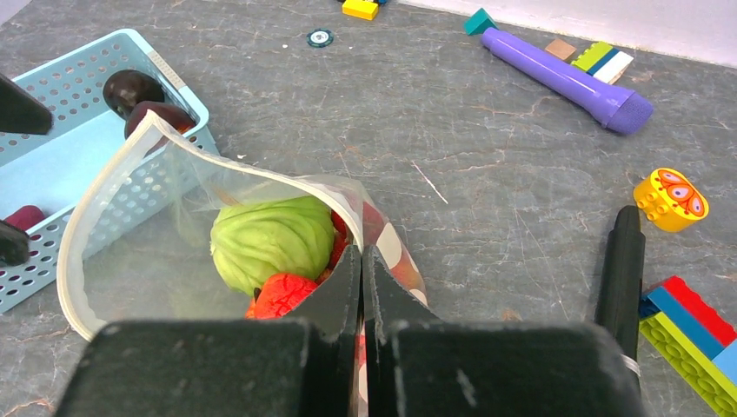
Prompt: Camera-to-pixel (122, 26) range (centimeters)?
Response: roughly 58.8 cm

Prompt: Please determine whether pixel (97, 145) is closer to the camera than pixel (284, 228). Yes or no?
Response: no

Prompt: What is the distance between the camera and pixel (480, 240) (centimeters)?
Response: roughly 40.0 cm

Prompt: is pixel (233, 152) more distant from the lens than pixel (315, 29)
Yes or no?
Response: no

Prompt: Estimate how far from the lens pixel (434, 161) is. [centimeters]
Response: roughly 44.9 cm

